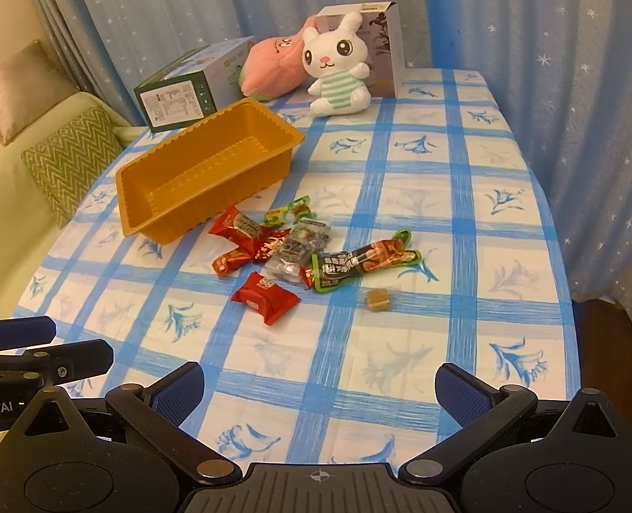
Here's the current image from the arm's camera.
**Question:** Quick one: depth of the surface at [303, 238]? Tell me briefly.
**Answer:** Roughly 40.0 cm.

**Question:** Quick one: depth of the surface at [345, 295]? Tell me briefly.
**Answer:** Roughly 36.4 cm.

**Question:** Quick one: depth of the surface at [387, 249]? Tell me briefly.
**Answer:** Roughly 36.5 cm.

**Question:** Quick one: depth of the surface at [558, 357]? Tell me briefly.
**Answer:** Roughly 26.4 cm.

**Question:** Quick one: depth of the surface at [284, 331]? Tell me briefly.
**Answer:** Roughly 34.9 cm.

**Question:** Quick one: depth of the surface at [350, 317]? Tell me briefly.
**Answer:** Roughly 34.5 cm.

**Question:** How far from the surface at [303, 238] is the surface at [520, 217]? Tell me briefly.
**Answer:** Just about 26.5 cm.

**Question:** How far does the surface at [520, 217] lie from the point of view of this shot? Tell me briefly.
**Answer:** 38.4 cm.

